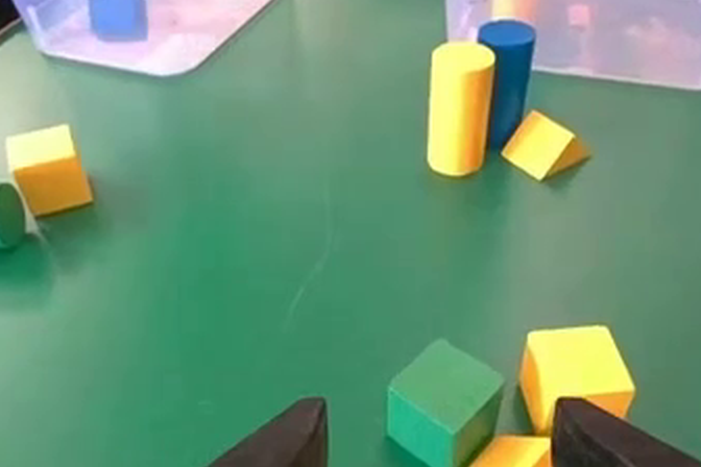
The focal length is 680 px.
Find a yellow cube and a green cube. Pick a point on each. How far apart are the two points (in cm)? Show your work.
Yellow cube: pixel (51, 169), depth ≈ 33.0 cm
Green cube: pixel (443, 403), depth ≈ 22.4 cm
Offset across the image ≈ 20.9 cm
Depth offset = 33.0 - 22.4 = 10.6 cm
Straight-line distance = √(offset across the image² + depth offset²) = √(20.9² + 10.6²) = 23.4 cm
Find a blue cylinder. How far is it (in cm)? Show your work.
Position in the image: (508, 76)
Opposite edges: (505, 19), (515, 127)
Size in pixels = √((515 - 505)² + (127 - 19)²) = 108 px
Physical size ≈ 5.4 cm
Distance from the camera = focal length × physical size / size in pixels = 680 × 5.4 / 108 = 34.0 cm
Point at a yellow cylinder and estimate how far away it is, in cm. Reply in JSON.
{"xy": [460, 109], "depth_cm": 32.9}
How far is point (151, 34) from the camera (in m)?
0.417
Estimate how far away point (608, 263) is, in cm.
31.4
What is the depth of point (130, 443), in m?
0.253
